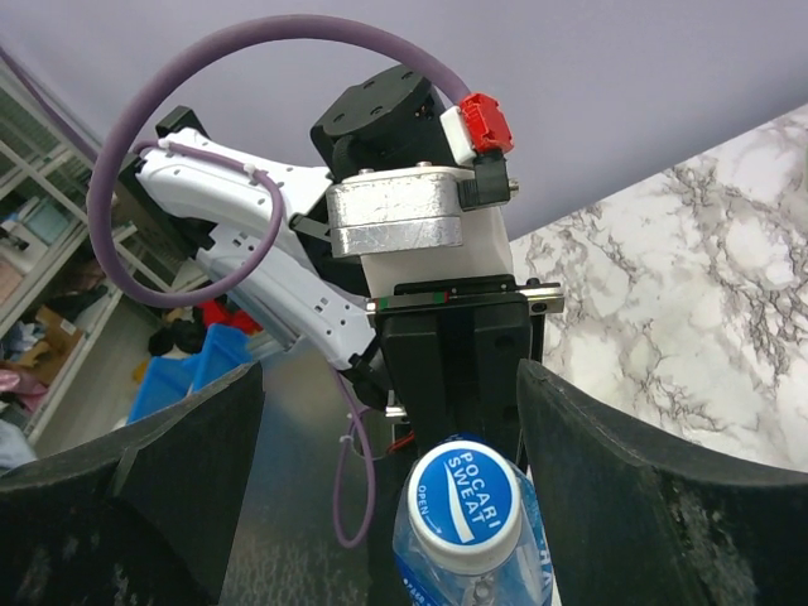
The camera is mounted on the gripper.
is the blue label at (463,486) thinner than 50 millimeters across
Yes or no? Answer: yes
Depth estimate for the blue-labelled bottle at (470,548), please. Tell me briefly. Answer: That's 122 millimeters.
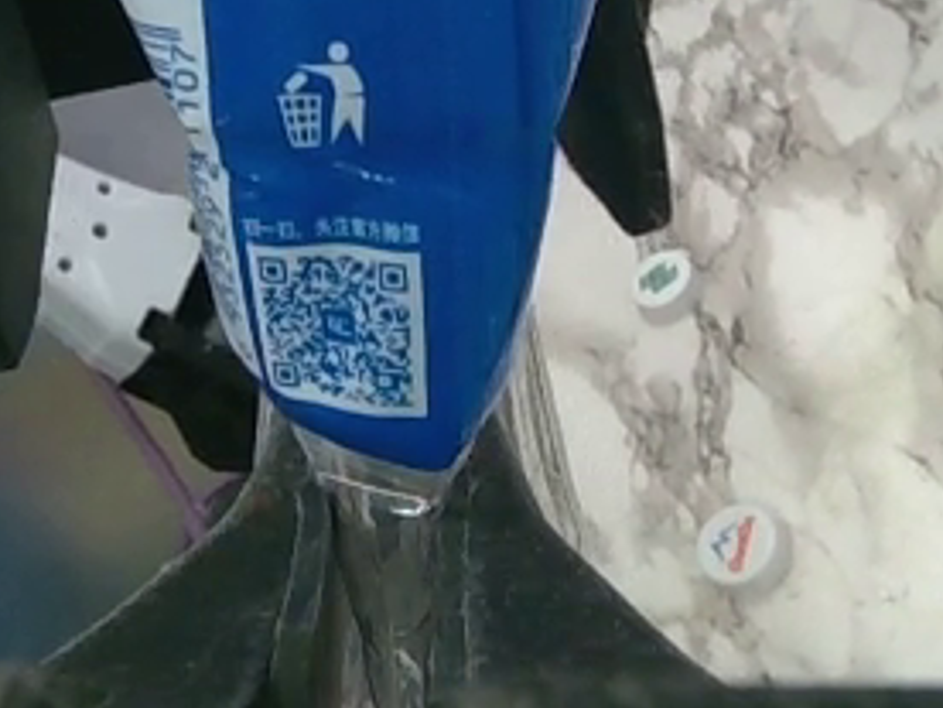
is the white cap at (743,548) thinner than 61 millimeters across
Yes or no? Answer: yes
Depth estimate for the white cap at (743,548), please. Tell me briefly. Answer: That's 478 millimeters.
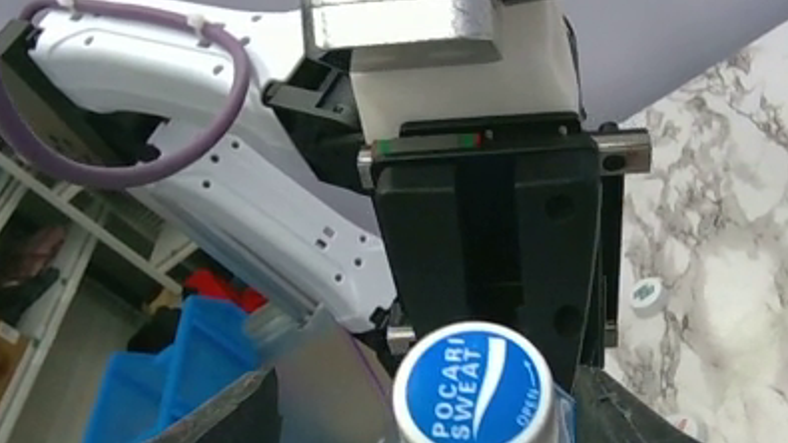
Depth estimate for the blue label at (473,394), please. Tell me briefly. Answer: That's 141 millimeters.
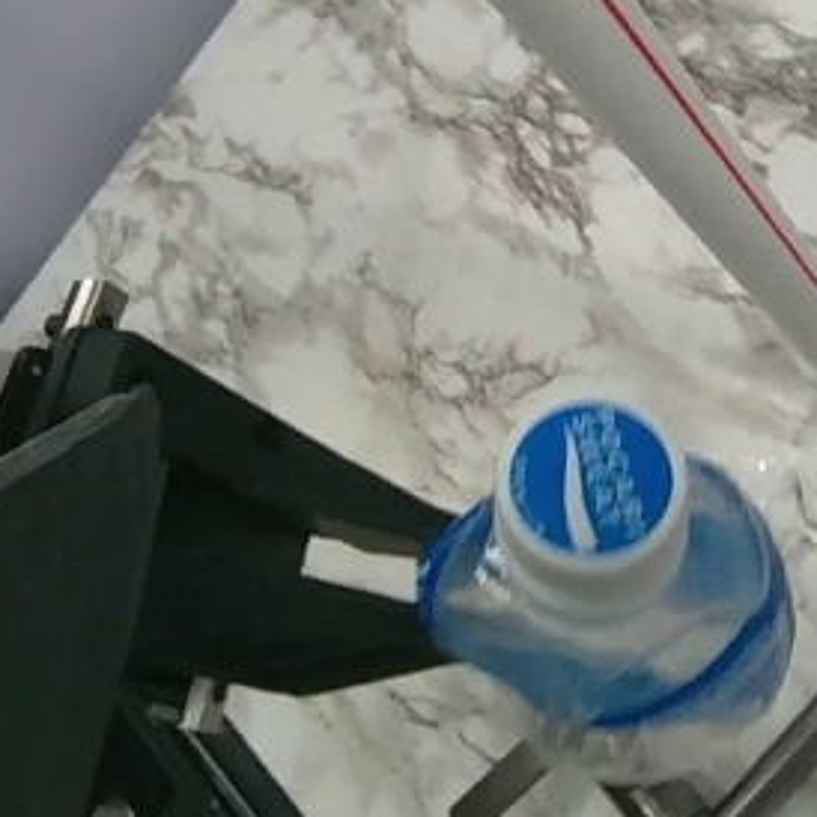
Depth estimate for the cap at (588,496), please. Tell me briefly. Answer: That's 174 millimeters.
